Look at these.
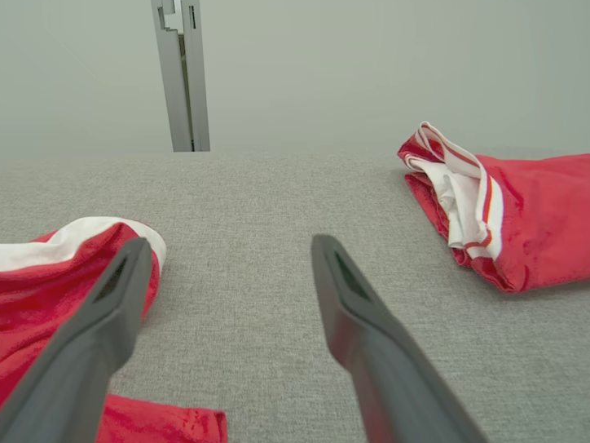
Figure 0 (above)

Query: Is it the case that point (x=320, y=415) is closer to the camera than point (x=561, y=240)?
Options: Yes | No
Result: Yes
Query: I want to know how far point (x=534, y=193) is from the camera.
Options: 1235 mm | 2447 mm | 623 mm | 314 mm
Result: 314 mm
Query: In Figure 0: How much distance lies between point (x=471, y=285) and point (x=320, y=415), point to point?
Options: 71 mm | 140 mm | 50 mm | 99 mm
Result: 140 mm
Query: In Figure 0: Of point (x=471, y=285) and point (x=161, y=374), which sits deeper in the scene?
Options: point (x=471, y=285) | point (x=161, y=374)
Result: point (x=471, y=285)
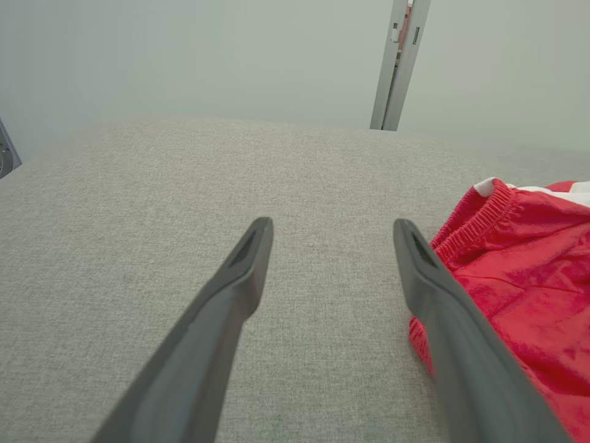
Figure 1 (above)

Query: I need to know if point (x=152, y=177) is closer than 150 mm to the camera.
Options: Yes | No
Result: No
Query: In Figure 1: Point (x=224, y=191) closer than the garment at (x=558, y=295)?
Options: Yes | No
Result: No
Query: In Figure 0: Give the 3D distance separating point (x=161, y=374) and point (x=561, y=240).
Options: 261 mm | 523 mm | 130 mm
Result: 261 mm
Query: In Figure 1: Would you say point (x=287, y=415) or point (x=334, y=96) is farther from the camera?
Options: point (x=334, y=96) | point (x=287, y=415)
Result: point (x=334, y=96)
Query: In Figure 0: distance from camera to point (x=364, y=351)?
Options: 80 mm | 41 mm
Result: 80 mm
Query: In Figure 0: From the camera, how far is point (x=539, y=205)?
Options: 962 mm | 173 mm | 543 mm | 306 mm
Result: 306 mm
